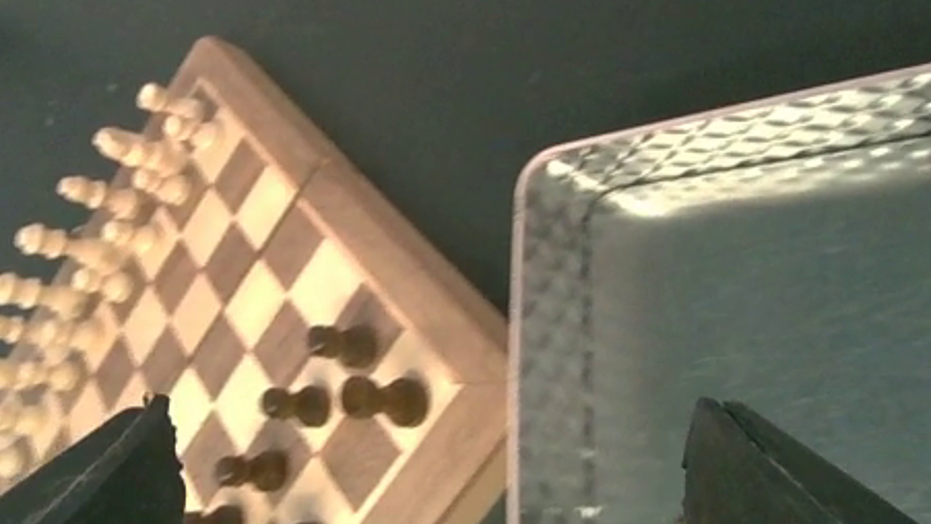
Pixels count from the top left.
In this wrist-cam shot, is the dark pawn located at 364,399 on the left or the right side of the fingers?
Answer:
left
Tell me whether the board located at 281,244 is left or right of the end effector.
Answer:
left
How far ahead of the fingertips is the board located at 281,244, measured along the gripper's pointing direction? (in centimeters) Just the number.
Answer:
22.9
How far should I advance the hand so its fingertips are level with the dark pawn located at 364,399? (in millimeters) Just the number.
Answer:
130
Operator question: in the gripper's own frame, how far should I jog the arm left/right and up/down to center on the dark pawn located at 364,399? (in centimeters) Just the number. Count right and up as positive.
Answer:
-1.9, -10.9
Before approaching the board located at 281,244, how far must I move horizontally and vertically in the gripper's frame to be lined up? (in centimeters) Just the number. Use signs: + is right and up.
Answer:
-6.2, -11.1
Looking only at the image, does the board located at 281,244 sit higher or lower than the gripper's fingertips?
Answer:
higher
